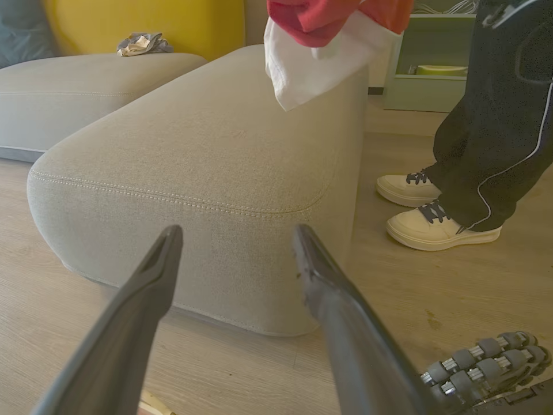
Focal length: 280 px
- How far does the camera sit from the point at 466,120 (inches)? Answer in a sentence.
- The camera is separated from the point at 466,120 by 25.8 inches.
- 40 inches: is the point at 121,92 farther than that from the camera? Answer yes or no.
- no
- What distance is the point at 186,17 from the camera at (inches)? Answer in a sentence.
- The point at 186,17 lies at roughly 42.4 inches from the camera.
- What distance is the point at 471,196 from the camera at (inches)? Answer in a sentence.
- From where the picture was taken, the point at 471,196 is about 27.3 inches away.
- I need to know which is nearer the camera, the point at 455,56 or the point at 319,153. Answer in a sentence.
- Between the point at 455,56 and the point at 319,153, the lens is nearest to the point at 319,153.
- Say the depth of the point at 442,369. Give it in inches. Answer in a sentence.
- In camera coordinates, the point at 442,369 has a depth of 14.5 inches.
